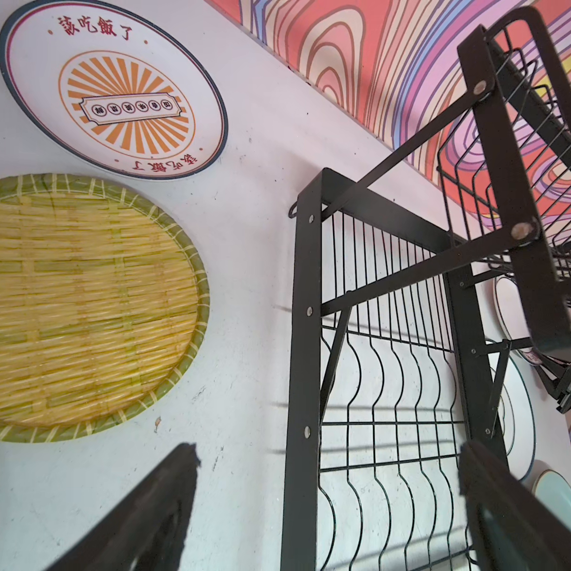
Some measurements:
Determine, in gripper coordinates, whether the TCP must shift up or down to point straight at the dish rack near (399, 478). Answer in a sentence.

To aim directly at the dish rack near (399, 478), the end effector must shift, in its own frame, down.

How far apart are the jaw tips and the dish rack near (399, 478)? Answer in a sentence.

Measured at the fingertips, my distance to the dish rack near (399, 478) is 12.7 inches.

